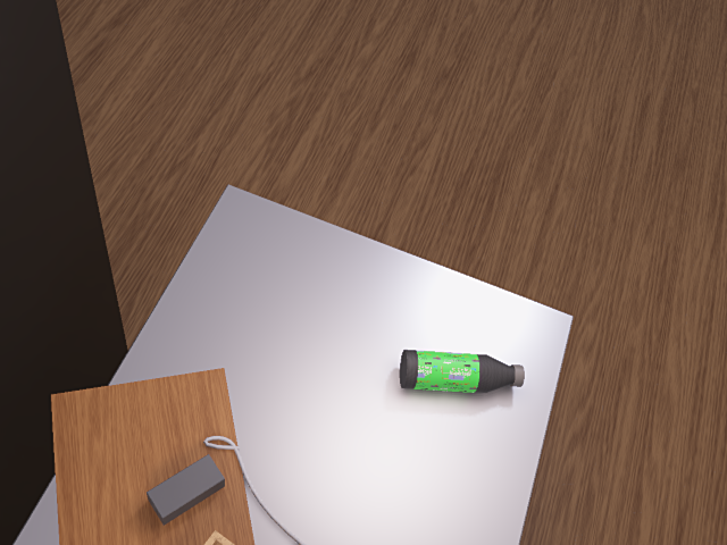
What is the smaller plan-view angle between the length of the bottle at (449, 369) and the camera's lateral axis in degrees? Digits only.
0
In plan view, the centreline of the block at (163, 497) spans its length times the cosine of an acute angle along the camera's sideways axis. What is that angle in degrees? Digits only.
37
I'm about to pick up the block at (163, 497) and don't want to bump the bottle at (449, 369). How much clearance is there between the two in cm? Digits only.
25.7
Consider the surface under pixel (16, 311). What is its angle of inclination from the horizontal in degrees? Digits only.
90
